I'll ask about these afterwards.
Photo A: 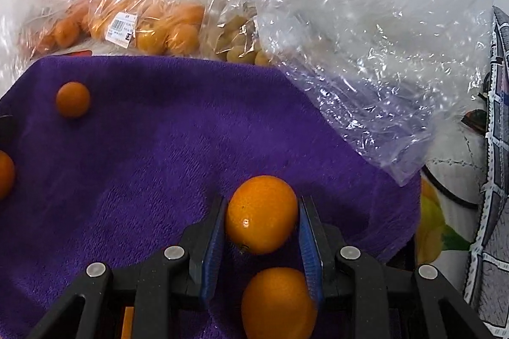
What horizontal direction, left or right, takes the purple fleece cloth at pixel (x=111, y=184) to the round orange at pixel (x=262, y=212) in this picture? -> right
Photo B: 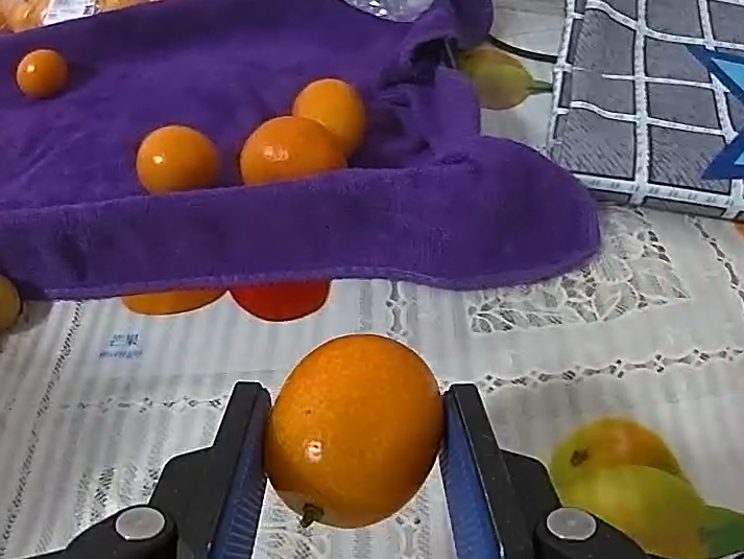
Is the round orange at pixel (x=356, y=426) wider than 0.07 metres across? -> nope
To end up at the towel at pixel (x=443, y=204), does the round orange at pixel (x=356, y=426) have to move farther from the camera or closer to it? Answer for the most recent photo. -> farther
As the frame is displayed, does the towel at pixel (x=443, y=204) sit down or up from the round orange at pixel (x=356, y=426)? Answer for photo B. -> up
